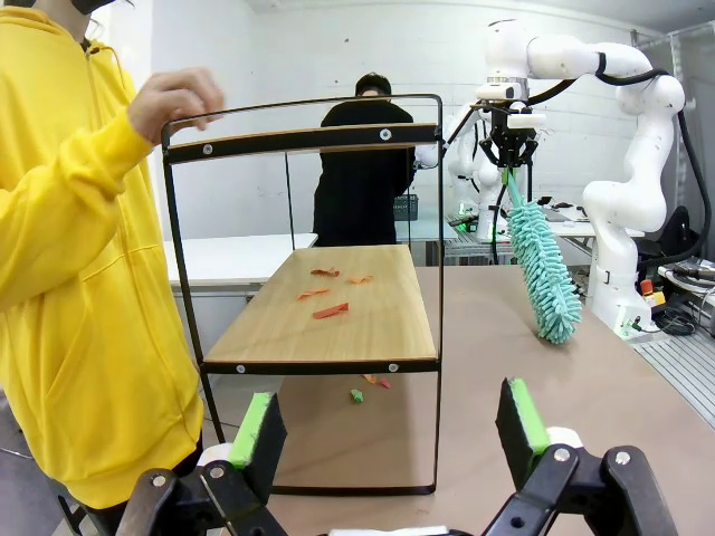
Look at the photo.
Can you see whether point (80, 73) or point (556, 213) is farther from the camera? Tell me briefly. Point (556, 213), I'd say.
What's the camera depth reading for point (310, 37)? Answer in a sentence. I'd estimate 307.9 centimetres.
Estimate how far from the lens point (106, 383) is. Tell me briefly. Estimated at 42.8 centimetres.
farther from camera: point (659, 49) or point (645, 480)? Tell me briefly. Point (659, 49), by depth.
